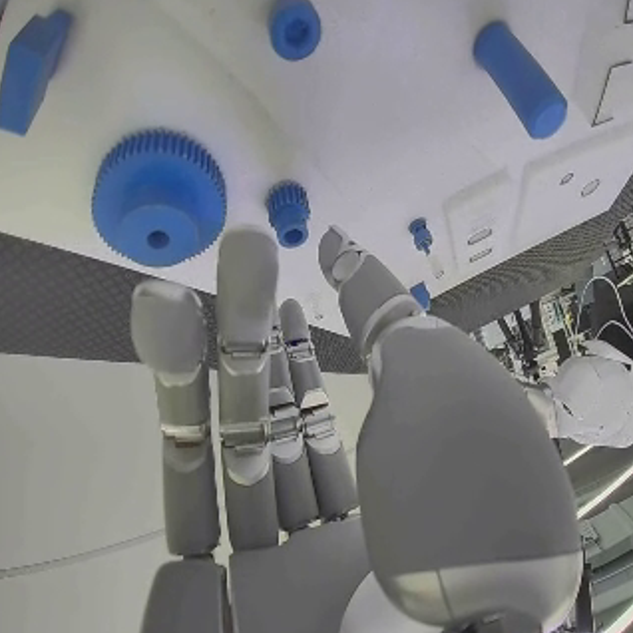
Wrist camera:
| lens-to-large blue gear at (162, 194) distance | 0.098 m |
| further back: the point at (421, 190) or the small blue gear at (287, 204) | the point at (421, 190) |
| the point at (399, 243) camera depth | 0.208 m |
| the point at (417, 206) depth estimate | 0.172 m |
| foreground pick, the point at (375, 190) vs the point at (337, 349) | the point at (375, 190) |
